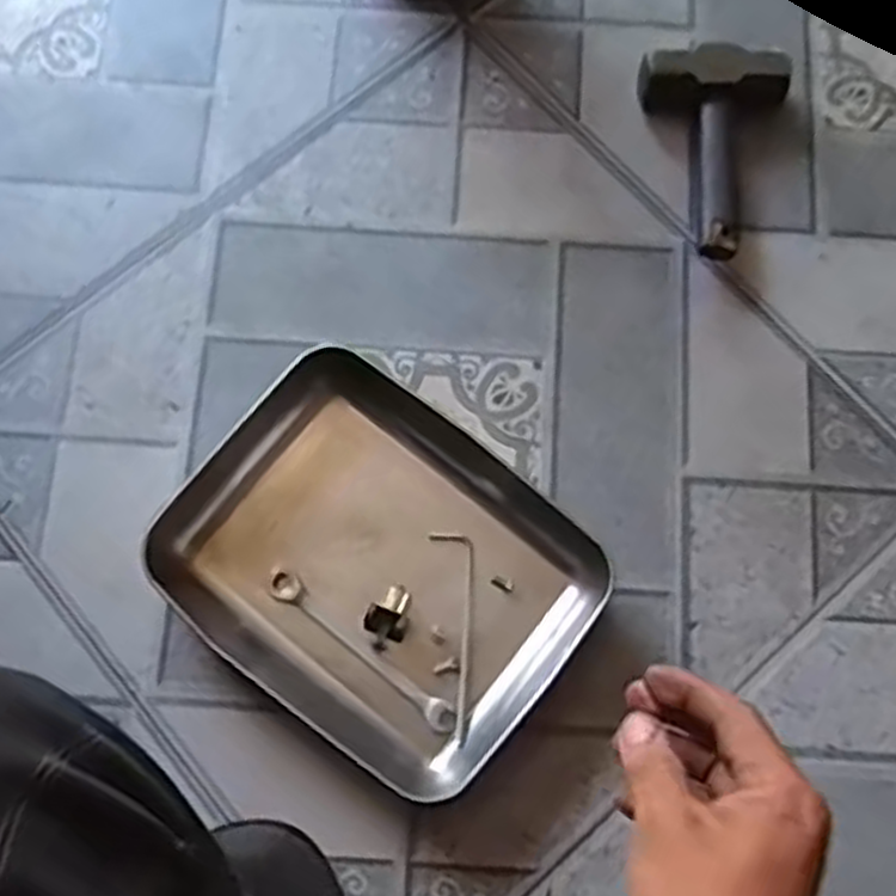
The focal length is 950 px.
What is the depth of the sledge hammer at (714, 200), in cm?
70.7
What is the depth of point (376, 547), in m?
0.597
